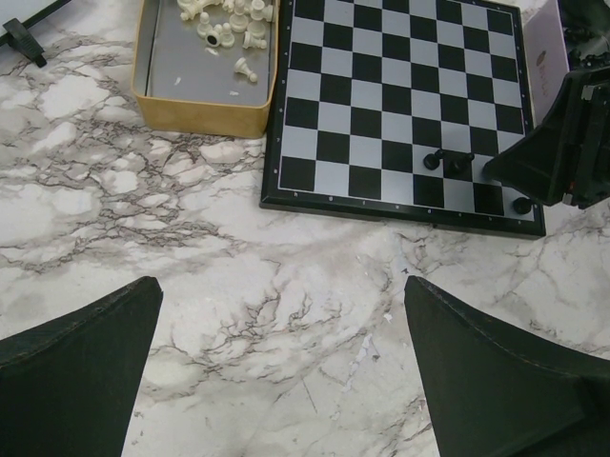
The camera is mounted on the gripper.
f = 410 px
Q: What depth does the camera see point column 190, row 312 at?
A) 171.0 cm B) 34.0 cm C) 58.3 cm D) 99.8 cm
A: B
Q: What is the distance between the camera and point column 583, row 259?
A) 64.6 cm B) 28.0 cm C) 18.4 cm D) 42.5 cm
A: D
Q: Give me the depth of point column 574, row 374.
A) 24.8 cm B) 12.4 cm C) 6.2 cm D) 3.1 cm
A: C
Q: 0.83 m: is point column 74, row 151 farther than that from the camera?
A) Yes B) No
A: B
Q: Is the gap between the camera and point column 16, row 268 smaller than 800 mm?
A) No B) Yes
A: B
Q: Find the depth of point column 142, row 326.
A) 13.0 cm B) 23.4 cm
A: A
